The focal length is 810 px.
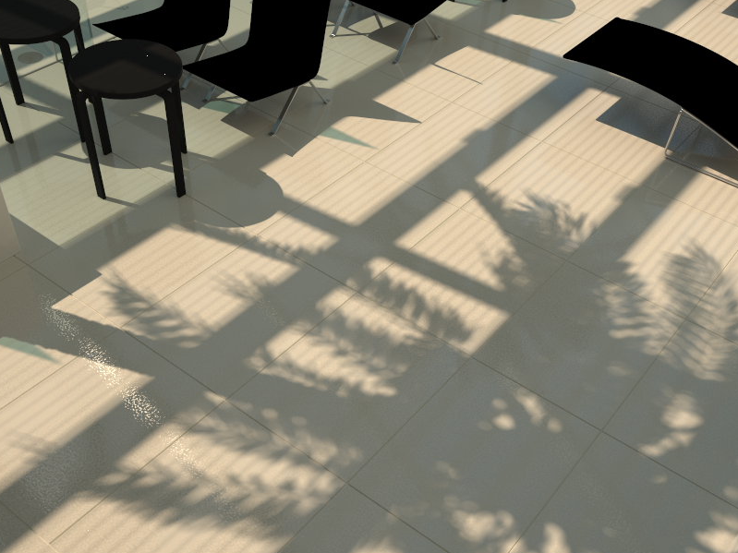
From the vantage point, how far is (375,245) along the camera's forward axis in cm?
526

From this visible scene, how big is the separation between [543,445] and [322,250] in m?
1.91

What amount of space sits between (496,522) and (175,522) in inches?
59.6

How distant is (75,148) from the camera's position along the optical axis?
5.85 meters

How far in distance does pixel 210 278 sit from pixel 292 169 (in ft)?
4.15

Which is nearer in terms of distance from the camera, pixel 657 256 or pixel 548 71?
pixel 657 256

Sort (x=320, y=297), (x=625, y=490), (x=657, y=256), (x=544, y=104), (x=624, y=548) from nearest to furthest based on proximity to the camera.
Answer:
(x=624, y=548), (x=625, y=490), (x=320, y=297), (x=657, y=256), (x=544, y=104)

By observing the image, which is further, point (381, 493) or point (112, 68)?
point (112, 68)

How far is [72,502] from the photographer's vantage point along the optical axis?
3.65m

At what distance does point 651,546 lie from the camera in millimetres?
3681

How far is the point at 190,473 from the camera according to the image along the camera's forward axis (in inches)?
151

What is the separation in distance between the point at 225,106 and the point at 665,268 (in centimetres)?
344

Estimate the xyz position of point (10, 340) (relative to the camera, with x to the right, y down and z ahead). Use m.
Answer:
(-1.98, 0.35, 4.42)

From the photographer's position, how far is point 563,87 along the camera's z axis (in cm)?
699

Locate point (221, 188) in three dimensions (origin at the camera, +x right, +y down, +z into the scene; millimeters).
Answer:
(-1004, -585, 5608)

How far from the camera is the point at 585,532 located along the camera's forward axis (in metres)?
3.72

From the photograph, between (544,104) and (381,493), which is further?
(544,104)

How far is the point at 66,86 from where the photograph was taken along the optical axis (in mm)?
6477

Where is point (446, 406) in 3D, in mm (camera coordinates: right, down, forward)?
(416, 694, 4260)

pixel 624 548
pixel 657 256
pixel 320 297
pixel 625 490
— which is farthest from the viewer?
pixel 657 256

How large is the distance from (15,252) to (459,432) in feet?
9.54

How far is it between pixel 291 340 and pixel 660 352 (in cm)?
214

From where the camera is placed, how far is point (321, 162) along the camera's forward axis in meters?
5.92
